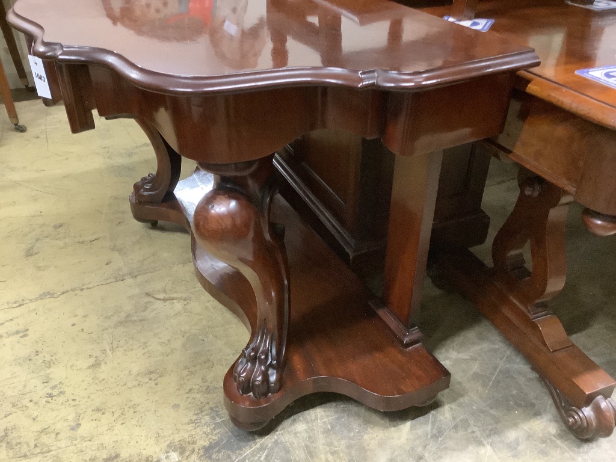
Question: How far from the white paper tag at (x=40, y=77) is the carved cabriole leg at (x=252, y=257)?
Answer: roughly 58.4 centimeters

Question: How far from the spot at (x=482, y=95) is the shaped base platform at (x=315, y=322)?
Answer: roughly 74.2 centimeters

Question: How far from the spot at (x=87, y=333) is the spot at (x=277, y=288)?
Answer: roughly 66.8 centimeters

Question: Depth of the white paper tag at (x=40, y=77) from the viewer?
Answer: 148.8 centimeters, roughly.

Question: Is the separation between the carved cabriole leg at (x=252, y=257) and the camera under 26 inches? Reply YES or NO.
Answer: NO

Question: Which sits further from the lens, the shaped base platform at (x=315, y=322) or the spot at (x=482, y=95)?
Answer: That would be the shaped base platform at (x=315, y=322).

